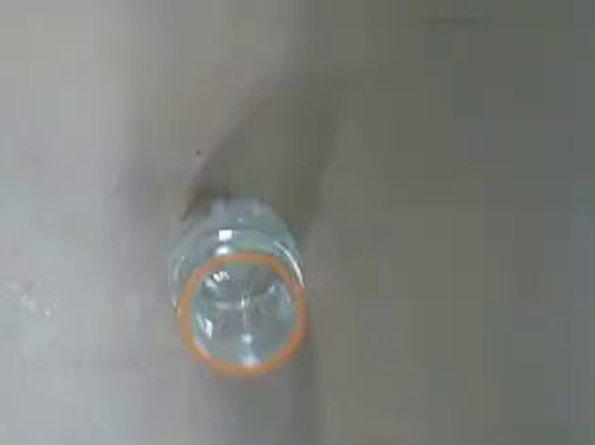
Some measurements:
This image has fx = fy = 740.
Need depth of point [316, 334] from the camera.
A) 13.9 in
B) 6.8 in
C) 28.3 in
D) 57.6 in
A)
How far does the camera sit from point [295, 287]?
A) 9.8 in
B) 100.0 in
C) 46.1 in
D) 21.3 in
A)
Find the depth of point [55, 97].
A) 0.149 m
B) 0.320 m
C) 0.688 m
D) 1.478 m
B)
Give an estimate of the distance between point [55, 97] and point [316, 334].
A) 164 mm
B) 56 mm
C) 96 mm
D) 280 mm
A)
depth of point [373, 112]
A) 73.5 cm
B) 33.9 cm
B)
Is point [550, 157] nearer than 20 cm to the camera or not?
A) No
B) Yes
A)
